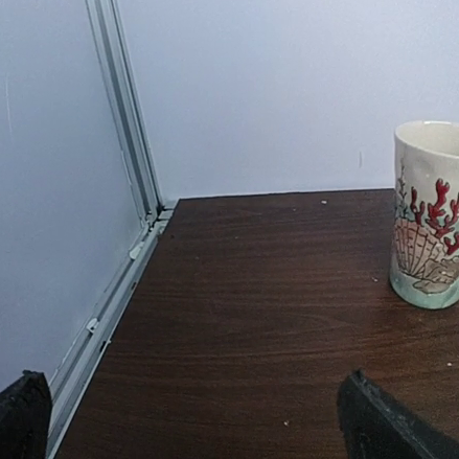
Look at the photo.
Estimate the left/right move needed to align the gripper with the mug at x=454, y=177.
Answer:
right: 16.6 centimetres
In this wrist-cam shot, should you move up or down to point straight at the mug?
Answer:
up
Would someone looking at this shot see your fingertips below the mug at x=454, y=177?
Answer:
yes
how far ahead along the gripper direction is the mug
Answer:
11.6 centimetres
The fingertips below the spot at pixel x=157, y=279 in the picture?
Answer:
yes
